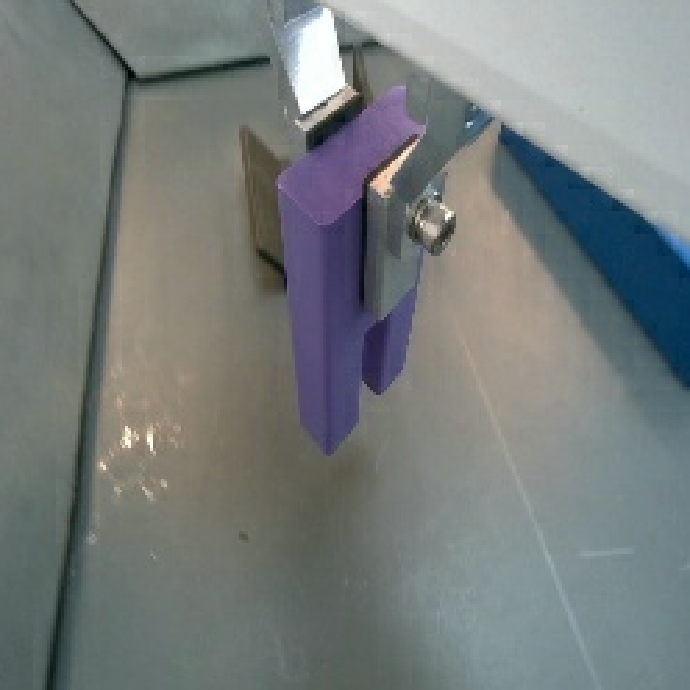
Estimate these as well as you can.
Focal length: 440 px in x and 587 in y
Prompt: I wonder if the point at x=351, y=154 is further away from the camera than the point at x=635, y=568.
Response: no

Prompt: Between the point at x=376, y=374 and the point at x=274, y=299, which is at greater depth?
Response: point at x=274, y=299

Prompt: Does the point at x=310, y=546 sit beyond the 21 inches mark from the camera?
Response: no

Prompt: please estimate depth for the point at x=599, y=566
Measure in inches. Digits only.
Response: 8.9

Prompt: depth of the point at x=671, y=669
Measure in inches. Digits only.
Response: 8.0

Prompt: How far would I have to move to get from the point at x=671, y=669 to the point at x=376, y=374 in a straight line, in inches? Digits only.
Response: 6.7

